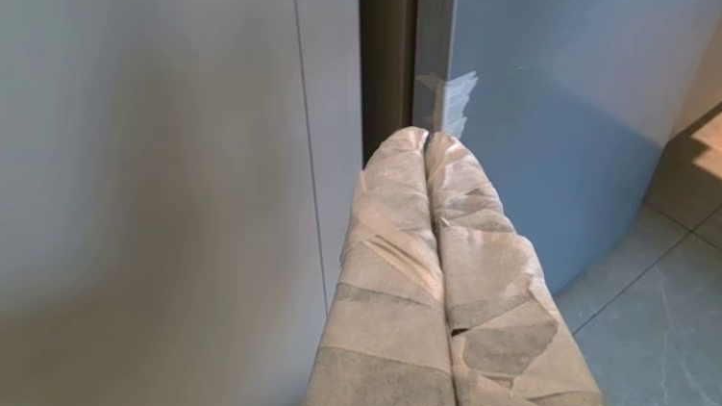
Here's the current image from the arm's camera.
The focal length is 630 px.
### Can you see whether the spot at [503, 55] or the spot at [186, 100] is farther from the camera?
The spot at [503, 55].

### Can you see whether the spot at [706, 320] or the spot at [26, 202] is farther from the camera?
The spot at [706, 320].

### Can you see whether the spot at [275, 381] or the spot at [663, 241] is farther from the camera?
The spot at [663, 241].

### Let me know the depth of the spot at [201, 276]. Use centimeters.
64.5 centimetres.

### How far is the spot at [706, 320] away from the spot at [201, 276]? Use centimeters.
98.3 centimetres.

